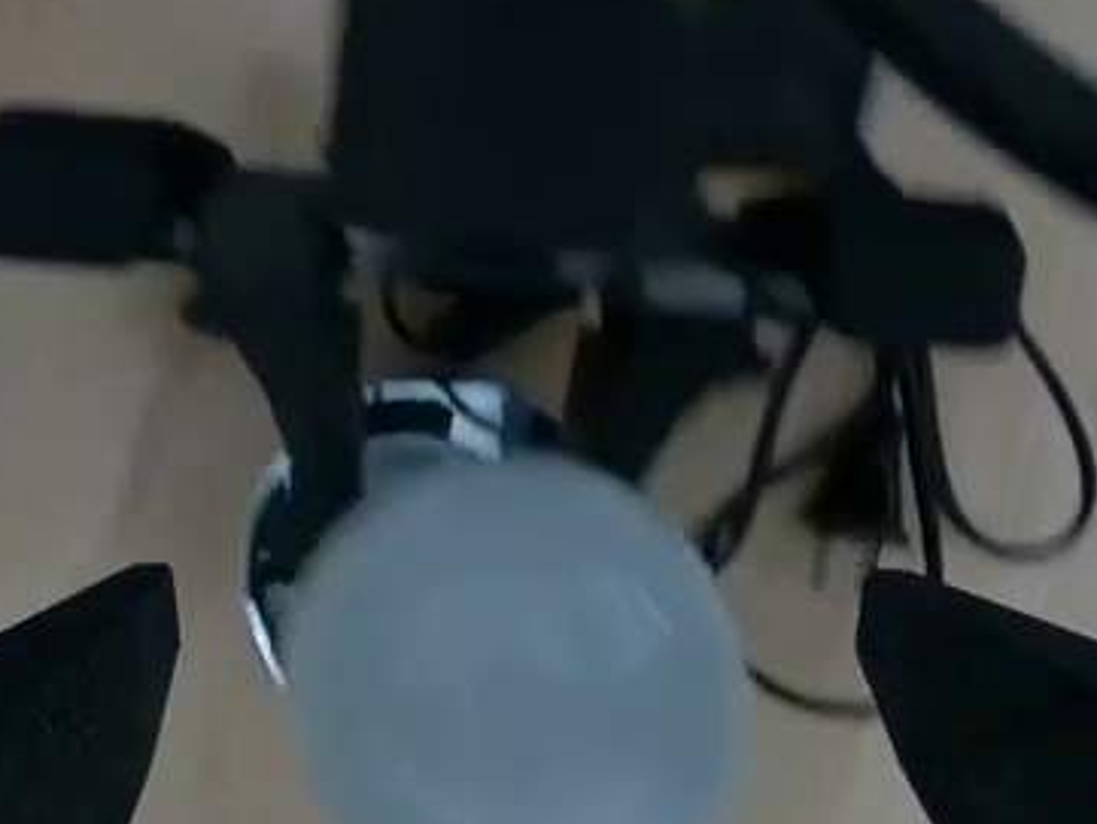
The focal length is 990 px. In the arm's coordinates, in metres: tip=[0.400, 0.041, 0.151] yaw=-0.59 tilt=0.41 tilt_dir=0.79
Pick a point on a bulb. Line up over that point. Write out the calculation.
Bulb: at (505, 703)
Where the gripper would land: (495, 585)
Gap right in the picture: about 0.001 m
Gap up in the picture: about -0.015 m
Picture right, in the arm's axes = (cos(yaw), sin(yaw)) = (cos(-0.59), sin(-0.59)) = (0.831, -0.556)
Picture up, in the arm's axes = (-sin(yaw), cos(yaw)) = (0.556, 0.831)
Move = gap right * picture right + gap up * picture up = 0.001 * (0.831, -0.556) + (-0.015) * (0.556, 0.831) = (-0.008, -0.013) m
Target = tip + move = (0.400, 0.041) + (-0.008, -0.013) = (0.392, 0.028) m
Length of the move = sqrt((-0.008)^2 + (-0.013)^2) = 0.015 m
Lined up to begin with (within 0.02 m)? 0.015 < 0.02, so yes
